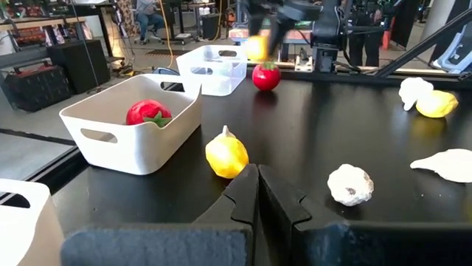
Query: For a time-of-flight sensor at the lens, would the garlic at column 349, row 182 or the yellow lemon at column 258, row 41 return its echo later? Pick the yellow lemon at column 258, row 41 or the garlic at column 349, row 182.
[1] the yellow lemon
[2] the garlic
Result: 1
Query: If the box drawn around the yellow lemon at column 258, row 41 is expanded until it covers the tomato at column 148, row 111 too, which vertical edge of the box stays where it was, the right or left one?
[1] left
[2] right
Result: 2
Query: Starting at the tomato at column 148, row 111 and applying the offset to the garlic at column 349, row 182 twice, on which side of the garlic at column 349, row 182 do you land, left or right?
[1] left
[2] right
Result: 2
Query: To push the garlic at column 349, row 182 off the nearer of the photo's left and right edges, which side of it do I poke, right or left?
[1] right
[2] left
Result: 2
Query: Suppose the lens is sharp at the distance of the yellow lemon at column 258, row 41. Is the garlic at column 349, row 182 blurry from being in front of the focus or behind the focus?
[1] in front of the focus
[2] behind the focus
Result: 1
